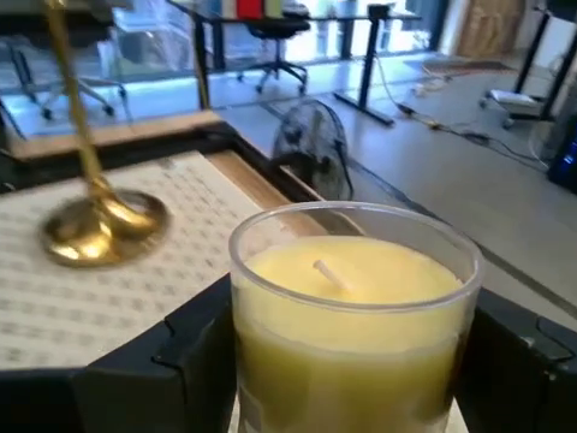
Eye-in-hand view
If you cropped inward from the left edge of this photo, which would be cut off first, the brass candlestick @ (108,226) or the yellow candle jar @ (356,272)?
the brass candlestick
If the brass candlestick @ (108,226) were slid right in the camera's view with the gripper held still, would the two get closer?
yes
